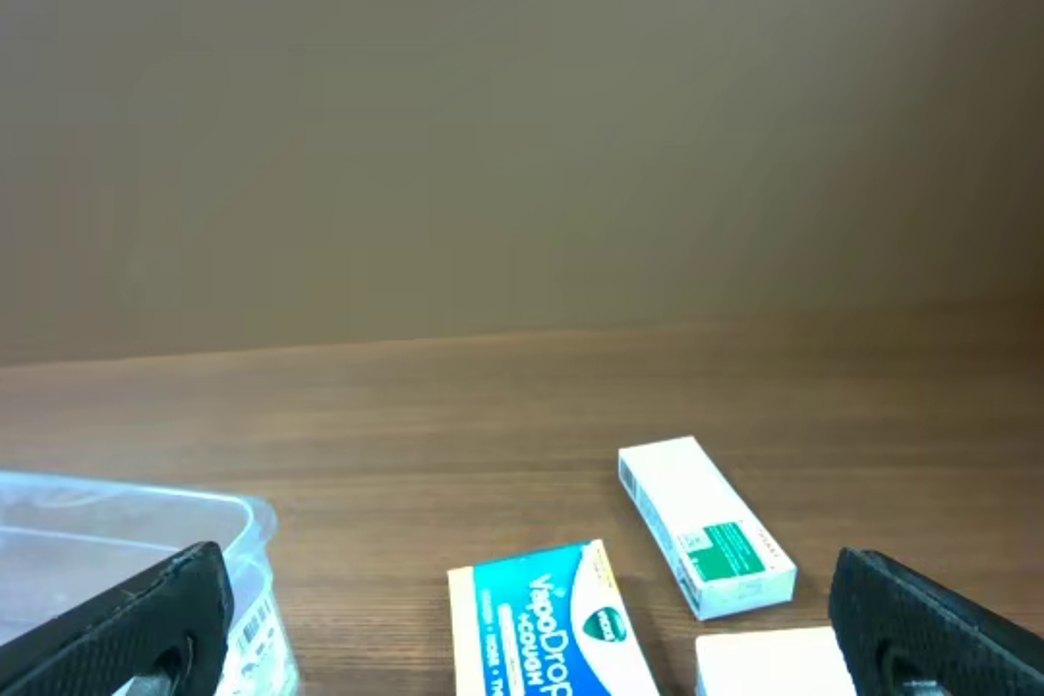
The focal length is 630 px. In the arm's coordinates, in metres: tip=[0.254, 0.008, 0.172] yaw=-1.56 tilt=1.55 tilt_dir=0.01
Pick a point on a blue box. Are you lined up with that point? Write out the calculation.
Blue box: pixel (544, 619)
Going straight down, the gripper lands: below the picture
Gap right in the picture ≈ -0.017 m
Gap up in the picture ≈ 0.130 m
Picture right, in the arm's axes = (cos(yaw), sin(yaw)) = (cos(-1.56), sin(-1.56)) = (0.011, -1.000)
Picture up, in the arm's axes = (-sin(yaw), cos(yaw)) = (1.000, 0.011)
Move = gap right · picture right + gap up · picture up = -0.017 · (0.011, -1.000) + 0.130 · (1.000, 0.011) = (0.130, 0.018) m
New position = tip + move = (0.254, 0.008) + (0.130, 0.018) = (0.384, 0.026) m
Distance to move = √(0.130² + 0.018²) = 0.131 m
Lined up (within 0.02 m)? 0.131 ≥ 0.02, so no
